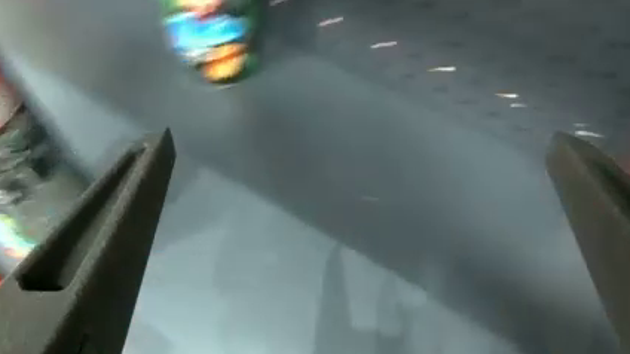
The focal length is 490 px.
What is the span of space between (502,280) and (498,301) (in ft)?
0.05

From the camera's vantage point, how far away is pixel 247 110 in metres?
0.42

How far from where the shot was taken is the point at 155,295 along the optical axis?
0.34m

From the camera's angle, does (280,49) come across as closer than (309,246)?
No

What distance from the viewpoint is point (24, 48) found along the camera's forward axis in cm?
45.5

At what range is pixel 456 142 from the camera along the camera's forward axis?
39.8cm

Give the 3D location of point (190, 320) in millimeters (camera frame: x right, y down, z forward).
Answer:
(-82, 94, 326)

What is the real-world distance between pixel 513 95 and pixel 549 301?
16.3cm

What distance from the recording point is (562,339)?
32.1 centimetres

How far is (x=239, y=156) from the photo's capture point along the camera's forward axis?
0.39 meters

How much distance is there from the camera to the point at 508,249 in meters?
0.35

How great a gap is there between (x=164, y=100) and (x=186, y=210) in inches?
4.37

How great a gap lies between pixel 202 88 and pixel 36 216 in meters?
0.19

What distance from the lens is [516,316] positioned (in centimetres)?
32.9

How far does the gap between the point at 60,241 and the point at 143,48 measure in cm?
40.8

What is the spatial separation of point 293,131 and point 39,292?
33.4 centimetres

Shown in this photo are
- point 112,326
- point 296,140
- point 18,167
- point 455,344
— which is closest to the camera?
point 112,326

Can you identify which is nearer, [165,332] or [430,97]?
[165,332]

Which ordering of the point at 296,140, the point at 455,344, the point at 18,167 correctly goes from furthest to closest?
the point at 296,140
the point at 455,344
the point at 18,167

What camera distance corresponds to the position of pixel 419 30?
39.7 centimetres

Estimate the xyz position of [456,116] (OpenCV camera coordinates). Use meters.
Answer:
(0.122, -0.052, 0.410)

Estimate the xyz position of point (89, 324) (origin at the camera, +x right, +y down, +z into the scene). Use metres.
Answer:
(-0.036, 0.024, 0.079)

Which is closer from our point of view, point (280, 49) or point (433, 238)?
point (433, 238)
